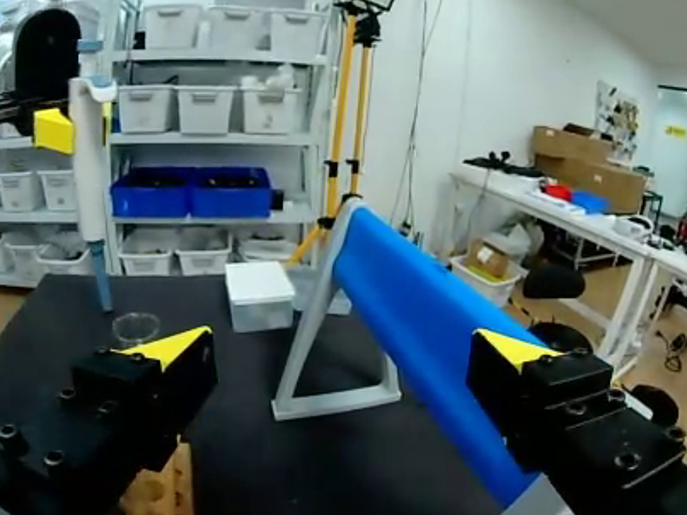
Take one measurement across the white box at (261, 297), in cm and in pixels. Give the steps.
Actual size ≈ 10.3 cm
Opposite edges: (229, 297), (294, 297)
Size in the image = 294 − 229 = 65 px
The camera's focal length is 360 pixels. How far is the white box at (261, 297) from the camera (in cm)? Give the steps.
Depth = focal length × actual size / size in the image = 360 × 10.3 / 65 = 57.0 cm
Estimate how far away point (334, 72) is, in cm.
174.1
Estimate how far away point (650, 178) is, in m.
3.694
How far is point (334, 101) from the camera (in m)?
1.926
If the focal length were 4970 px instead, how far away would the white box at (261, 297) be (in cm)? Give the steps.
Depth = focal length × actual size / size in the image = 4970 × 10.3 / 65 = 787.6 cm
